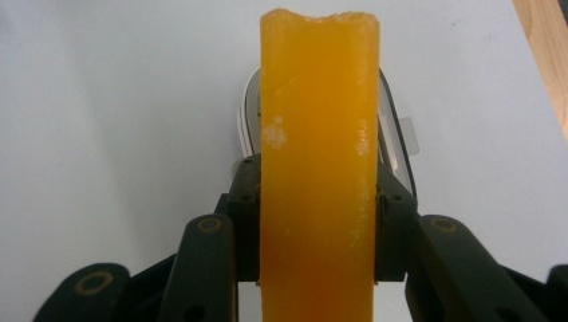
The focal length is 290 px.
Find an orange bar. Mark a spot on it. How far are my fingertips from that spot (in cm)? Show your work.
Where the fingertips would meet: pixel (306, 177), depth ~ 11.2 cm
Orange bar: pixel (320, 51), depth ~ 7.2 cm
Forward = object depth - fingertip depth = 7.2 - 11.2 = -4.0 cm
Right of the fingertips ~ 0.0 cm
Down from the fingertips ~ -3.4 cm
Straight-line distance = sqrt(forward**2 + right**2 + down**2) = sqrt((-4.0)**2 + 0.0**2 + (-3.4)**2) = 5.2 cm
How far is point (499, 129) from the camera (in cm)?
22.4
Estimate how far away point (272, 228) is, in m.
0.076
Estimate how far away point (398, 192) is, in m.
0.081
